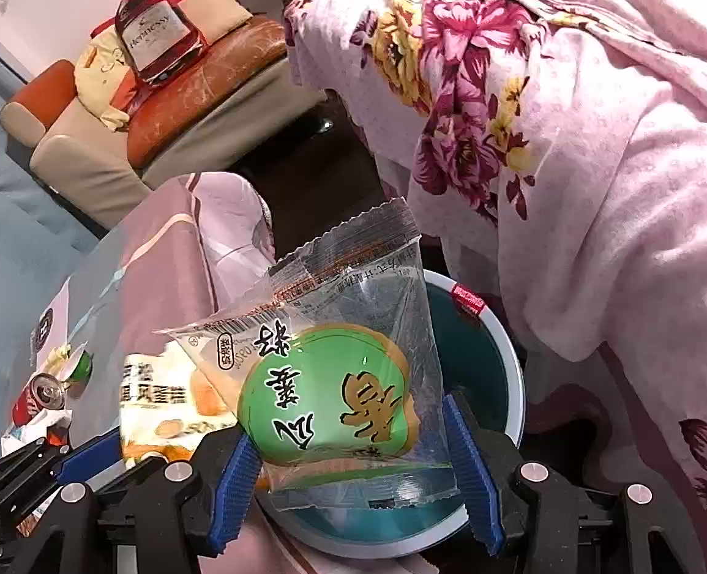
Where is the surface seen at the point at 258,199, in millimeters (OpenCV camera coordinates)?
(-169, -158, 648)

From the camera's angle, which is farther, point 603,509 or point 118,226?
point 118,226

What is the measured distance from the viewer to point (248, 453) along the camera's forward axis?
0.289 feet

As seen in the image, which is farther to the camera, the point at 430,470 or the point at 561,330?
the point at 561,330

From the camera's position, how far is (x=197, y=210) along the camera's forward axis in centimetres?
46.7

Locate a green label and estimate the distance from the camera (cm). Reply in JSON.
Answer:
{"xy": [327, 395], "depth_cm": 9.2}

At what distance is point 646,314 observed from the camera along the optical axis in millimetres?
155

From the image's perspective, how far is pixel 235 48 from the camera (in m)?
0.993

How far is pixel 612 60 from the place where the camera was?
160 millimetres

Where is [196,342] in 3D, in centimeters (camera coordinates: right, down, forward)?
(-4.8, 1.7, 10.7)

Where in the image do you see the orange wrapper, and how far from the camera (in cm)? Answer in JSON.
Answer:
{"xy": [162, 401], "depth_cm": 17.0}

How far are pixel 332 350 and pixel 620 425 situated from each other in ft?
0.926

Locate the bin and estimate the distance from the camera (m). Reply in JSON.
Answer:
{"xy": [514, 383], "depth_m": 0.231}

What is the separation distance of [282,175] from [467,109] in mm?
1107

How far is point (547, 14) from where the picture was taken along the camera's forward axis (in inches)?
7.73

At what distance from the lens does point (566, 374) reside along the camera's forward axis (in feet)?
1.077

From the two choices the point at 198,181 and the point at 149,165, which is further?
the point at 149,165

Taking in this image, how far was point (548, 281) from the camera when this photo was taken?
0.225m

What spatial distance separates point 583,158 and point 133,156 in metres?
1.233

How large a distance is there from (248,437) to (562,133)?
20.7cm
